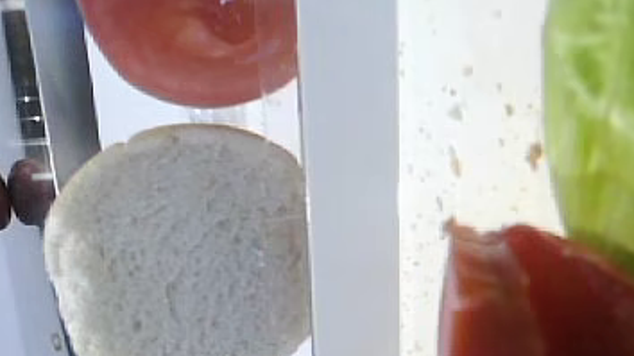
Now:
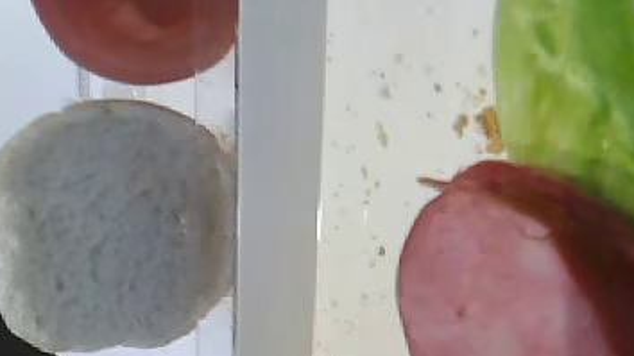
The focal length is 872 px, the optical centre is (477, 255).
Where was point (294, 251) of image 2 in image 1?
[373, 287]
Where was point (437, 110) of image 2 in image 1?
[509, 136]
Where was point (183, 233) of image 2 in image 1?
[265, 263]
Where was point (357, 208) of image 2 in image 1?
[435, 243]
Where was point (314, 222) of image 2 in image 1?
[394, 255]
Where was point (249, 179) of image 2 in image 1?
[319, 211]
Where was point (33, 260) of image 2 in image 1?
[106, 298]
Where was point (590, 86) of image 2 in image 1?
out of view
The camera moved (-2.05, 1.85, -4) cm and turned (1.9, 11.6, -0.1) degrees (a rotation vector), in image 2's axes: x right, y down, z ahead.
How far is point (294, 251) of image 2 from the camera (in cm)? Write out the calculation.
Same point in image 1: (373, 287)
Lens distortion: small
Corrected for the turn = (373, 287) rotated by (-1.9, -11.6, 0.1) degrees = (186, 318)
Parallax in x = 186 - 294 = -108 px
Pixels from centre = 186 - 477 = -291 px
Depth = (focal length · move right - pixels from centre · move ahead) / parallax = (872 · (-2.05) - (-291) · (-4)) / (-108) = (-1787.6 - 1164) / (-108) = -2951.6 / (-108) = 27.3 cm
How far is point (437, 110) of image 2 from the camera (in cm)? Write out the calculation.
Same point in image 1: (509, 136)
Lens distortion: small
Corrected for the turn = (509, 136) rotated by (-1.9, -11.6, 0.1) degrees = (332, 164)
Parallax in x = 332 - 437 = -105 px
Pixels from centre = 332 - 477 = -145 px
Depth = (focal length · move right - pixels from centre · move ahead) / parallax = (872 · (-2.05) - (-145) · (-4)) / (-105) = (-1787.6 - 580) / (-105) = -2367.6 / (-105) = 22.5 cm
